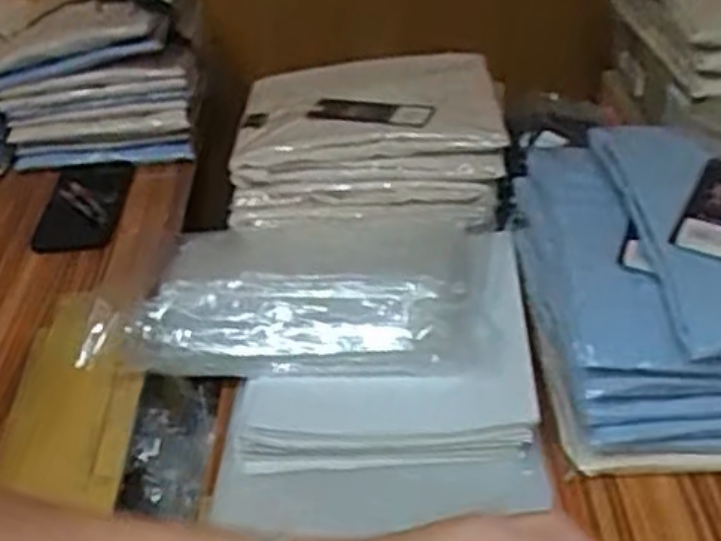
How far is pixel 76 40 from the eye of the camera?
1.022m

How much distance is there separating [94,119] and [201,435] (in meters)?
0.456

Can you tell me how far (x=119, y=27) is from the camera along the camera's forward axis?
0.969m

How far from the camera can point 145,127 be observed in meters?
1.040

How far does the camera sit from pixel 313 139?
2.786 feet

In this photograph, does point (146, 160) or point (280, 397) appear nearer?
point (280, 397)

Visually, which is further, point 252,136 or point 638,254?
point 252,136

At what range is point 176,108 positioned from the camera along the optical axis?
1026 mm

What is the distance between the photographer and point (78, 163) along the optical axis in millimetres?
1061

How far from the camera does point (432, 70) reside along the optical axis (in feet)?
3.178

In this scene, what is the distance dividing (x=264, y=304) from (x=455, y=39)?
44.8cm

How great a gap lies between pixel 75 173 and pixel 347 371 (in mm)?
533

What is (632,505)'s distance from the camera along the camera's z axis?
0.640 metres

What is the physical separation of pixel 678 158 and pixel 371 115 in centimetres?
29.4

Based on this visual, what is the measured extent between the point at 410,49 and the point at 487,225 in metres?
0.312

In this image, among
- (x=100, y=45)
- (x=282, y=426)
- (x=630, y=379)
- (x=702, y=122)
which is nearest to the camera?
(x=630, y=379)

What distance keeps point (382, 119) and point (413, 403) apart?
1.019ft

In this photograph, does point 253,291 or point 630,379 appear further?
point 253,291

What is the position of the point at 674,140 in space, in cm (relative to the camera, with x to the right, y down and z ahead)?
(24.9, -10.3, 72.8)

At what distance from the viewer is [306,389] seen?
0.683 metres

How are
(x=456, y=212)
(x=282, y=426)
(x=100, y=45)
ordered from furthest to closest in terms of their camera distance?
(x=100, y=45), (x=456, y=212), (x=282, y=426)

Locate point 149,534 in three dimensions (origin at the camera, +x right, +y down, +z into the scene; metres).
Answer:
(-0.088, 0.110, 0.373)

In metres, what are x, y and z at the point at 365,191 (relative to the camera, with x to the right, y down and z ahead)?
(0.005, -0.076, 0.864)
